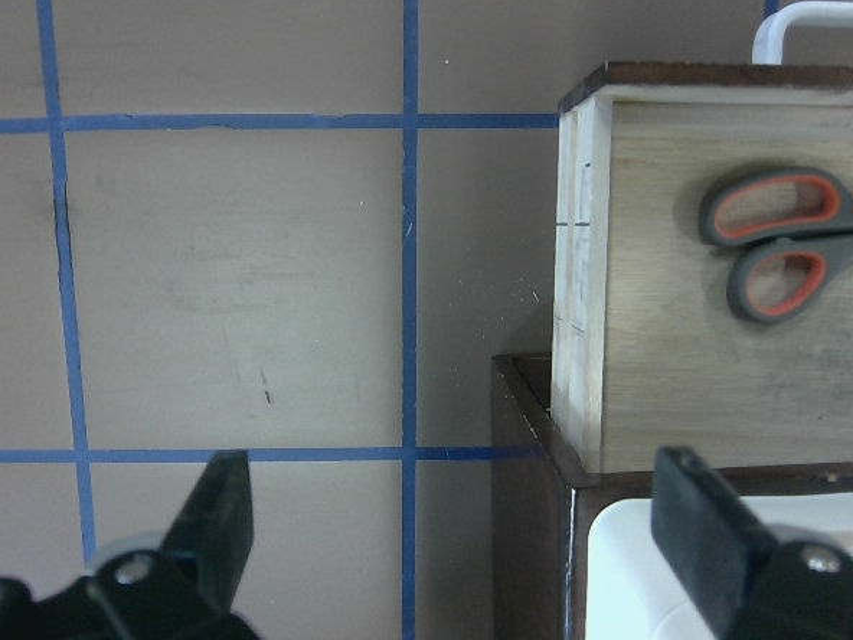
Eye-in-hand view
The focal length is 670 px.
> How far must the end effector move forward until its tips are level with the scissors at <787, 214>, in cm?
Estimated 19.5 cm.
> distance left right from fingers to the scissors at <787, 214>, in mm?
177 mm to the right, more or less.
